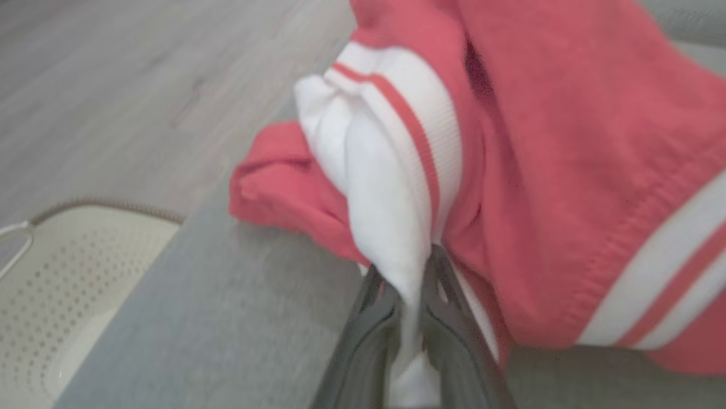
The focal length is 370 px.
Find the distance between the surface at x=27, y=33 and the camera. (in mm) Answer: roughly 1156 mm
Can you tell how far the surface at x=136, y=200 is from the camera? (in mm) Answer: roughly 695 mm
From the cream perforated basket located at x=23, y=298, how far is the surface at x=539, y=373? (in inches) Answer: roughly 23.0 in
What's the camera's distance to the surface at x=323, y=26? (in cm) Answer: roughly 106.2 cm
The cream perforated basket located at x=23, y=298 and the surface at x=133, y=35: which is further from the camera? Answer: the surface at x=133, y=35
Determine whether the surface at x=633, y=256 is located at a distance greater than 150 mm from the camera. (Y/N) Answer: N
